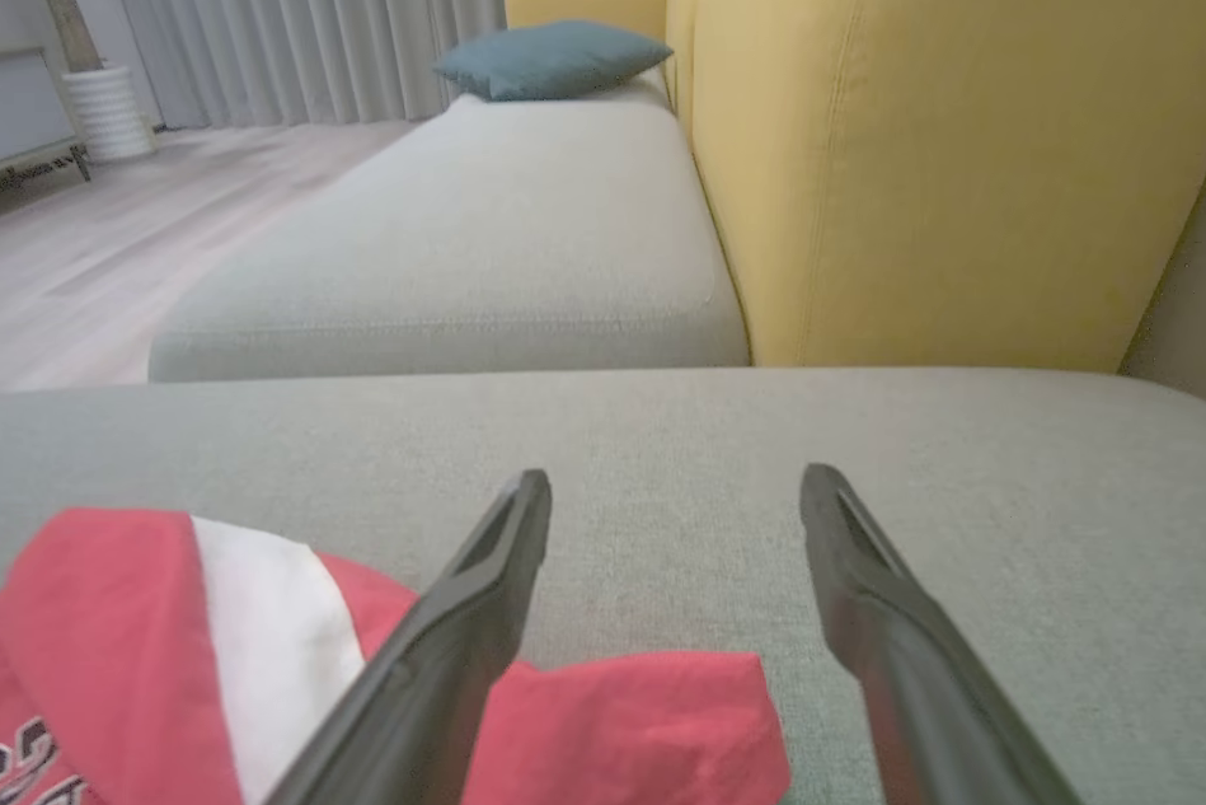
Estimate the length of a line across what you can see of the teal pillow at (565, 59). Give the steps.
Actual span ~ 53.7 cm
Endpoints: (449, 78), (662, 44)
Apparent span = sqrt((662 - 449)**2 + (78 - 44)**2) = 216 px
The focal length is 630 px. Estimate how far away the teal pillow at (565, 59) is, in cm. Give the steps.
Distance from the camera = focal length * actual span / apparent span = 630 * 53.7 / 216 = 156.6 cm
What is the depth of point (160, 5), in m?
2.986
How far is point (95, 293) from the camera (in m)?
1.466
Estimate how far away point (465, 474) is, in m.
0.295
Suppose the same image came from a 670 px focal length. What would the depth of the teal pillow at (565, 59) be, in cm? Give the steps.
Distance from the camera = focal length * actual span / apparent span = 670 * 53.7 / 216 = 166.6 cm
